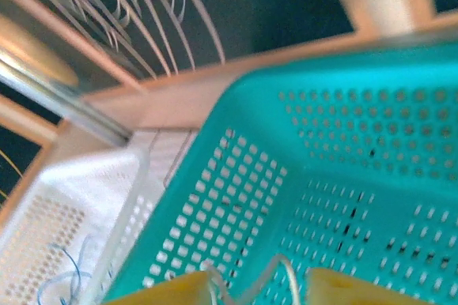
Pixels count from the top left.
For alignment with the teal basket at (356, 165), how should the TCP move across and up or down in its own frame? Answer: Right by 85 mm; down by 40 mm
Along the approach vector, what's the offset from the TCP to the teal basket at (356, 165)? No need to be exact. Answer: Roughly 167 mm
